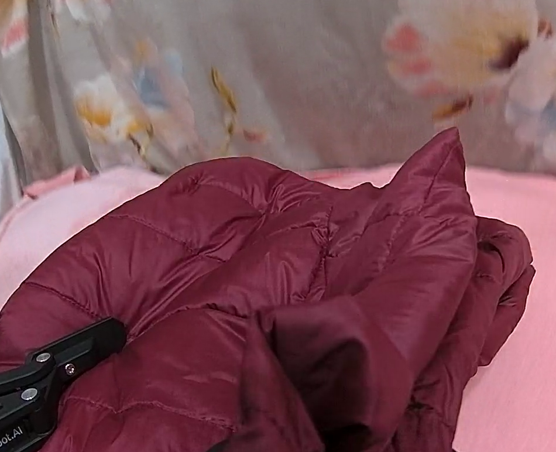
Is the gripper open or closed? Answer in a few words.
Can't tell; only one finger visible
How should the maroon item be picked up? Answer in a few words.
Pinch a raised fold gently
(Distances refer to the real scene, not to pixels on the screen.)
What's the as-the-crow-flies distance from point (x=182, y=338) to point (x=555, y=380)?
0.205 m or so.
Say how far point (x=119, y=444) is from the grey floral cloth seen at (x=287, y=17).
Roughly 0.417 m.
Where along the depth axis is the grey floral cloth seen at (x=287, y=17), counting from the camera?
0.368 m from the camera.
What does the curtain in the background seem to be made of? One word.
Fabric
